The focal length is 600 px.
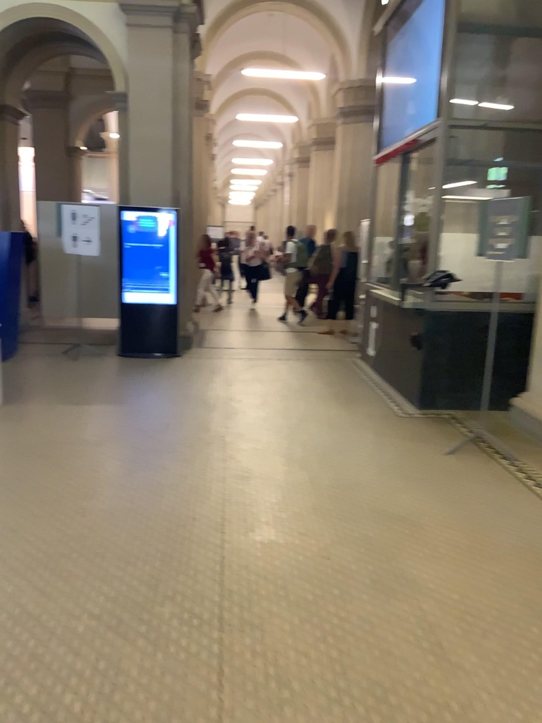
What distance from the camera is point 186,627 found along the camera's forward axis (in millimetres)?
2309

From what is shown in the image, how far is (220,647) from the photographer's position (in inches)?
86.8

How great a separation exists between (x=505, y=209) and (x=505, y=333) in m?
0.95

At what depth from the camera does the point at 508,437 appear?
181 inches

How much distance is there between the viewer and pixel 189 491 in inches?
139

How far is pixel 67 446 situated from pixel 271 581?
2106mm

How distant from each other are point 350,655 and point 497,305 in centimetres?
283

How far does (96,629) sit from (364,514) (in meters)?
1.58

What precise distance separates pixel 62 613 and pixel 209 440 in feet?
6.92

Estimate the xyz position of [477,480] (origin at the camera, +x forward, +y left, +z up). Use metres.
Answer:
(3.83, -1.32, -0.80)

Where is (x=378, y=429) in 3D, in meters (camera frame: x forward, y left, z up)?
(4.84, -0.87, -0.61)

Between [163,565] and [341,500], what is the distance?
3.87 ft

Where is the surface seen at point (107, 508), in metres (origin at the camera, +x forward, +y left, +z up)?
(3.27, 0.88, -0.84)

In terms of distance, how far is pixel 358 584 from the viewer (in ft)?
8.65

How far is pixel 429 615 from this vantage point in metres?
2.43

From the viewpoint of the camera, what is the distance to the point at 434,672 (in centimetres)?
212

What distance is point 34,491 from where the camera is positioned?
11.3 feet

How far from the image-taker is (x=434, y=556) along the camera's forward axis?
9.51 feet
